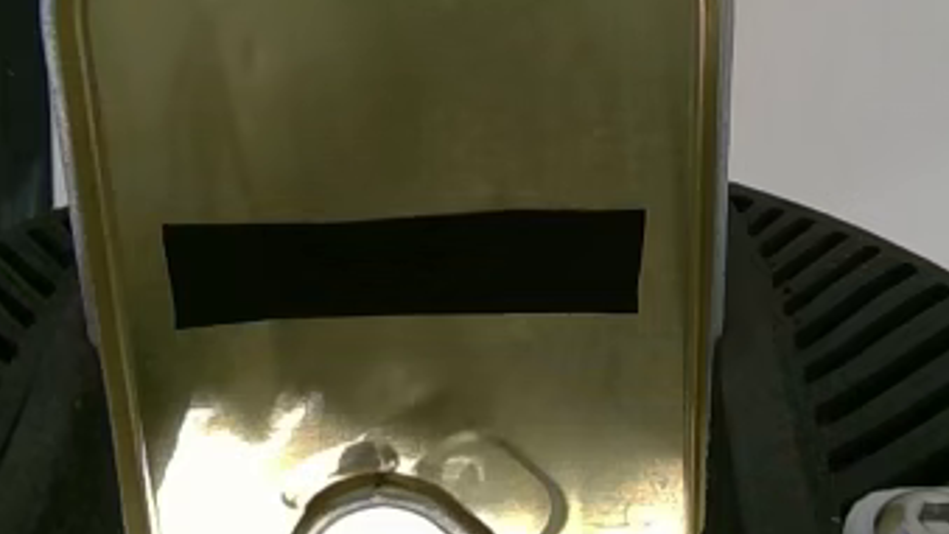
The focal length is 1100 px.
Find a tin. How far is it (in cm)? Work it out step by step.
Position in the image: (396, 62)
Edges: (88, 307), (720, 307)
Span in pixels = 720 - 88 = 632 px
True span ≈ 5.3 cm
Depth = focal length · true span / span in pixels = 1100 · 5.3 / 632 = 9.2 cm
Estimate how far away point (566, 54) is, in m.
0.089
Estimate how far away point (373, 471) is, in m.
0.095
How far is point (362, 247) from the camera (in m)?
0.092
